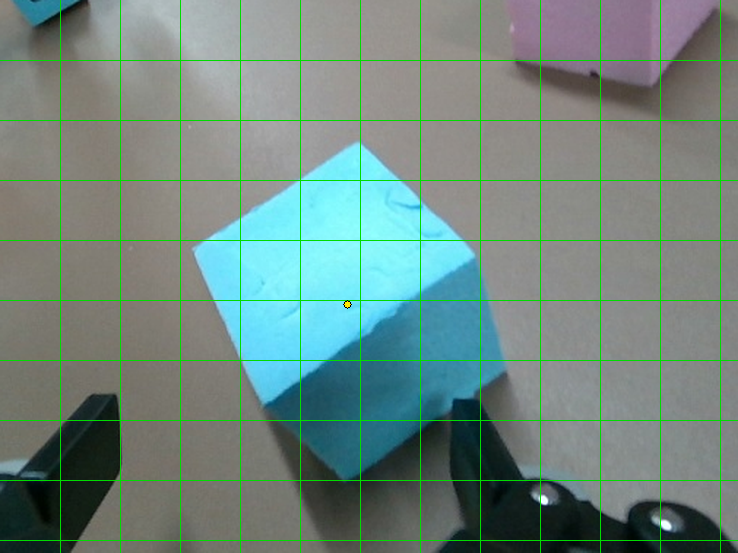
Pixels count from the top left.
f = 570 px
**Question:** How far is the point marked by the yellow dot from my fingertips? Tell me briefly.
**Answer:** Around 4.6 centimetres to the point marked by the yellow dot.

